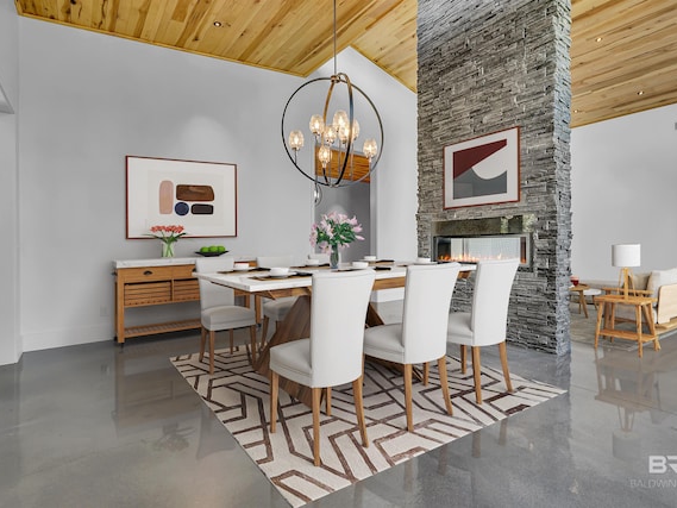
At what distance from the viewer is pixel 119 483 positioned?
5.79ft

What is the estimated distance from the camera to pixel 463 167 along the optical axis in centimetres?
461

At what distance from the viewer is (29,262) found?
4.03 metres

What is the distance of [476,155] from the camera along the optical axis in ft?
14.5

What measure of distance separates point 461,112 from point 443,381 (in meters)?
3.33

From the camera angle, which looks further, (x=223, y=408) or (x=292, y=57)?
(x=292, y=57)

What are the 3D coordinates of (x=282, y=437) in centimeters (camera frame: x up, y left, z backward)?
(-96, 29, -215)

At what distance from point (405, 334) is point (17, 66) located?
4332mm

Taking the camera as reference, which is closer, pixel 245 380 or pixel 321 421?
pixel 321 421

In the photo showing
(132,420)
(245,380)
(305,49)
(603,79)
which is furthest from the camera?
(603,79)

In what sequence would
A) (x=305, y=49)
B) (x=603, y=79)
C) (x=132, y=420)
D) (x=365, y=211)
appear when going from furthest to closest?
(x=365, y=211), (x=603, y=79), (x=305, y=49), (x=132, y=420)

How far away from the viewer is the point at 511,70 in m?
3.99

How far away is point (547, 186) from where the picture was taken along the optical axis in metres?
3.72

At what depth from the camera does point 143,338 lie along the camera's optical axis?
438cm

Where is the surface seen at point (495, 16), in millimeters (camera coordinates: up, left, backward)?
(2432, -1606, -4121)

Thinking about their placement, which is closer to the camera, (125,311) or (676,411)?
(676,411)

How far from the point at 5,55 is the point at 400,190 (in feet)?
17.0

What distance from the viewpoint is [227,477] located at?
1791mm

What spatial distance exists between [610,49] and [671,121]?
250cm

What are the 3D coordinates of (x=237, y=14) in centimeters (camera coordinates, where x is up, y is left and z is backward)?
(248, 104, -423)

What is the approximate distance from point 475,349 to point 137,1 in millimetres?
4318

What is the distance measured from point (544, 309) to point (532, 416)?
1693 mm

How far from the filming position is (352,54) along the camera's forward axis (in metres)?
6.23
